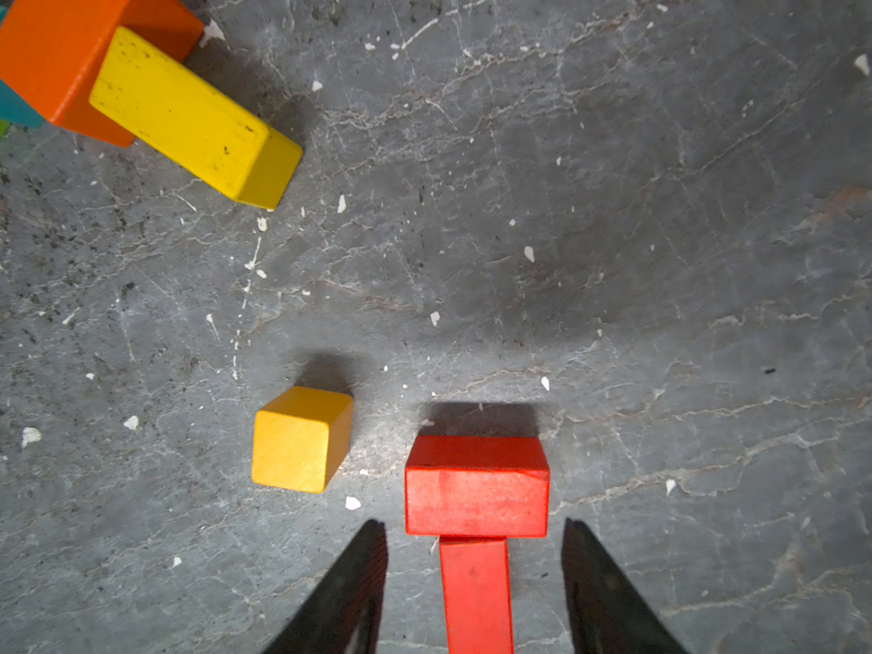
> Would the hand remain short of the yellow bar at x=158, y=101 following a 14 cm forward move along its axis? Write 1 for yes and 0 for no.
0
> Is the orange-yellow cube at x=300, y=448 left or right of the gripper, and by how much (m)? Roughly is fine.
0.07 m to the left
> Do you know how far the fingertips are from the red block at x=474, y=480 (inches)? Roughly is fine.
2 in
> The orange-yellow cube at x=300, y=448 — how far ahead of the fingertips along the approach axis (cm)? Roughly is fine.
5 cm
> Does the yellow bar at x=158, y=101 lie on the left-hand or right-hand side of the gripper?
left
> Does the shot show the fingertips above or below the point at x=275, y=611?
above
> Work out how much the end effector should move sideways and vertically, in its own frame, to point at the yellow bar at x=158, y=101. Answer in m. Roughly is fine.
0.11 m to the left / 0.10 m up
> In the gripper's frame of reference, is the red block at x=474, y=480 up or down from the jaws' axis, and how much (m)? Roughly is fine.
0.03 m down
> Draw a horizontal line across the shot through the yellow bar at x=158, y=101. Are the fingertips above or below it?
below
